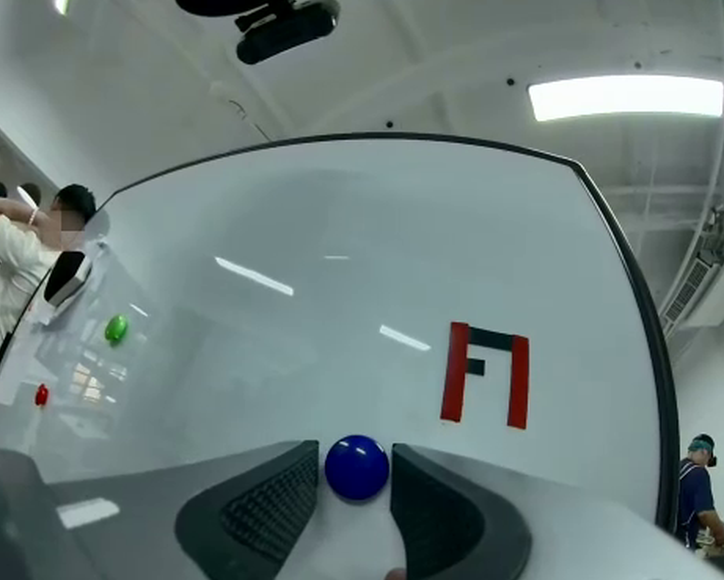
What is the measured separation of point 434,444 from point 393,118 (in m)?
2.534

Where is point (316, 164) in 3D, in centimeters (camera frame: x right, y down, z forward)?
(-5.8, -16.6, 29.7)

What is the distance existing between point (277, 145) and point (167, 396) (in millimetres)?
413

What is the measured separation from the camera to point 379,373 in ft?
0.408

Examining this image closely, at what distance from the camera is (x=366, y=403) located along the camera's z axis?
0.115 metres

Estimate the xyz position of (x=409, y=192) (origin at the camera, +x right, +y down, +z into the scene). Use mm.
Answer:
(46, -96, 228)

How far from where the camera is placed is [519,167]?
251 mm

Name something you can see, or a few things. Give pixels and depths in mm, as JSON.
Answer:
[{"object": "whiteboard", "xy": [322, 277], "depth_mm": 173}, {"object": "blue magnet", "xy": [355, 469], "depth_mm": 88}]

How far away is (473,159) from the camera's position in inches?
10.41

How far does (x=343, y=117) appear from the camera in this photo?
210.4cm

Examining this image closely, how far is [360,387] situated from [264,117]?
307.3 cm

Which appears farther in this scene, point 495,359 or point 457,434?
point 495,359

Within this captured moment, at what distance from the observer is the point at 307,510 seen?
0.235ft

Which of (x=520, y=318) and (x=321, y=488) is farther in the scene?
(x=520, y=318)

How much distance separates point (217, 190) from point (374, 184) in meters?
0.231

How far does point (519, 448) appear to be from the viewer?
0.090 meters

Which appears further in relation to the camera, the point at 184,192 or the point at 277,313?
the point at 184,192

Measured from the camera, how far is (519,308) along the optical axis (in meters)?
0.139
